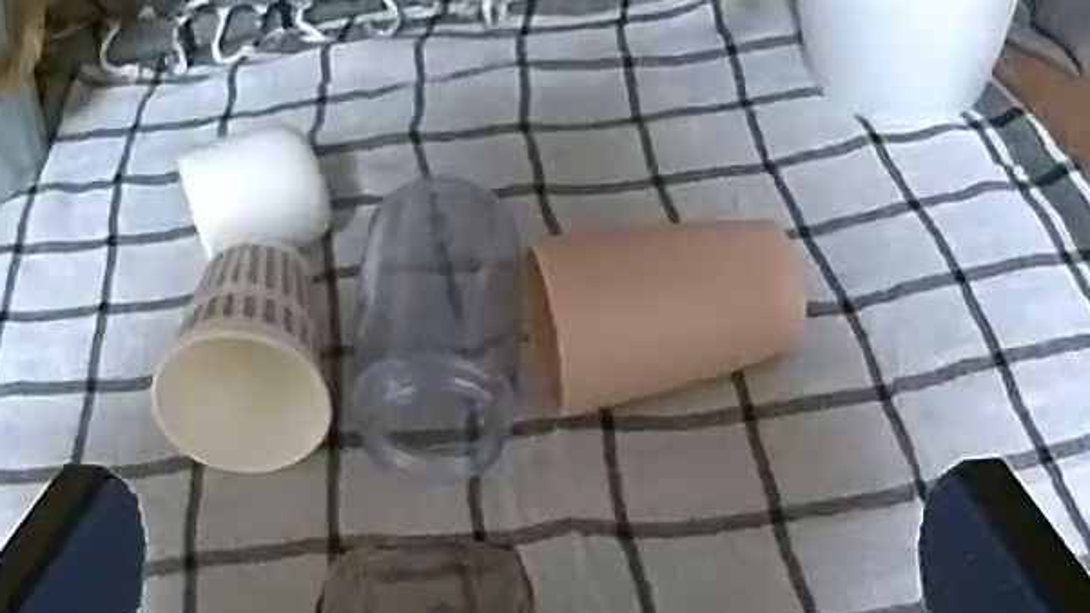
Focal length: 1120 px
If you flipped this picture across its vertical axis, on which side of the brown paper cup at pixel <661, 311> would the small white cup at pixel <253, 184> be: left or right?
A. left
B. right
B
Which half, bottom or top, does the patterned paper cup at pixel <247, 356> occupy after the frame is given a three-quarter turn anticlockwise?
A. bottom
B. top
B
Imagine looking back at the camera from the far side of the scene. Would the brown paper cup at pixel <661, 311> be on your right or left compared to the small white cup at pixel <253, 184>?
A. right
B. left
B
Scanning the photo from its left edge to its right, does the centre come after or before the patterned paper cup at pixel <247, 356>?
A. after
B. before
A
